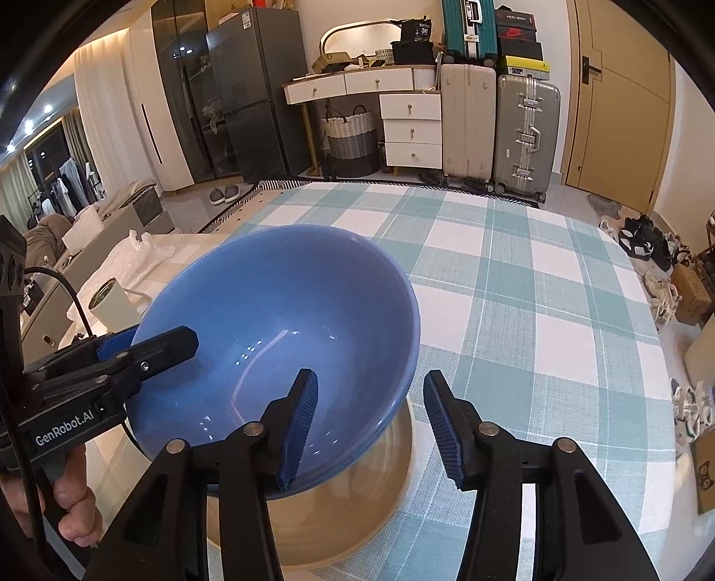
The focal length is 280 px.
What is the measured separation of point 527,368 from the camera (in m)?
0.237

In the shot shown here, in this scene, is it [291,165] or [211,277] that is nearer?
[211,277]

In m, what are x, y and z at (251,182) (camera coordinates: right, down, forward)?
(-1.145, -1.216, 2.249)

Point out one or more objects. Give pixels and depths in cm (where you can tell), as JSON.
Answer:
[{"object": "wider beige bowl", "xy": [339, 514], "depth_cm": 15.9}, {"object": "white cup", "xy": [112, 308]}, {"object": "big blue bowl", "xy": [277, 303], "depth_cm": 20.4}]

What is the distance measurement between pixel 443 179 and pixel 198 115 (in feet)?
8.329

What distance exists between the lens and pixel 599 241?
37.1 cm

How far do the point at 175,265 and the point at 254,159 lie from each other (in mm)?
1932

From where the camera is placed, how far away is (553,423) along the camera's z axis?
194 mm

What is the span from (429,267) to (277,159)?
7.214ft

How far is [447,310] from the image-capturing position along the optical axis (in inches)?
11.80

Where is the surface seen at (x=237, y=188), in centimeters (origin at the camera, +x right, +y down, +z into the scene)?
(-119.1, -107.4, 206.3)

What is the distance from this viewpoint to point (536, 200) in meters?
1.494

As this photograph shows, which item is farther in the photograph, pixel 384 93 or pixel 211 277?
pixel 384 93

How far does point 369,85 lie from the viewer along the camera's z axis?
133.6 centimetres

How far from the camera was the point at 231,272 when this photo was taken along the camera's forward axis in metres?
0.190

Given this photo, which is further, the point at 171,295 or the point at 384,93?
the point at 384,93

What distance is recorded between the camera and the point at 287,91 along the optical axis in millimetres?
1499

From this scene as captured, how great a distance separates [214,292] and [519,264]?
1.202 feet
